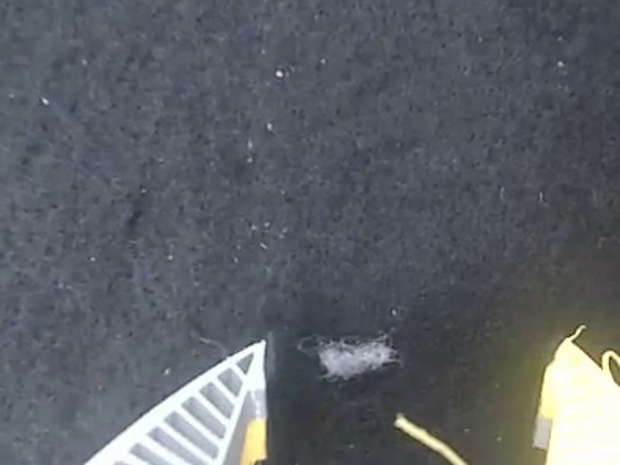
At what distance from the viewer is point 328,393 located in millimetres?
132

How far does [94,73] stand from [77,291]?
0.038 m

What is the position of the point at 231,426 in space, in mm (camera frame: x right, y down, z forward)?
(-11, 28, 102)

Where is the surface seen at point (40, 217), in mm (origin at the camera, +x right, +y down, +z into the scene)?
(-47, -3, 129)

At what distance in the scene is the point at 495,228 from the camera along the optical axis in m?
0.132

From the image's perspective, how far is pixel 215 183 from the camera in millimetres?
130

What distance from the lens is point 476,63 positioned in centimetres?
13.0

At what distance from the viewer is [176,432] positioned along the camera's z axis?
0.100 metres

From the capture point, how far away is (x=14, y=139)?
0.421ft

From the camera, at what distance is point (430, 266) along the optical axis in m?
0.132

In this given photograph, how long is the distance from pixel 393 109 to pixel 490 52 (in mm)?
21

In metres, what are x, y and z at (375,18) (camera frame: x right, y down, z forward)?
(0.012, -0.038, 0.129)

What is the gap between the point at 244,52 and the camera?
0.422 ft

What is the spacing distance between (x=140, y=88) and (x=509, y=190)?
0.226 ft

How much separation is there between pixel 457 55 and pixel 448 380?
6.0 cm

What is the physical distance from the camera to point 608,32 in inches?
5.15

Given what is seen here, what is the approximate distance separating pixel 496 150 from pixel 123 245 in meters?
0.070

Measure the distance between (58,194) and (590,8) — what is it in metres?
0.101
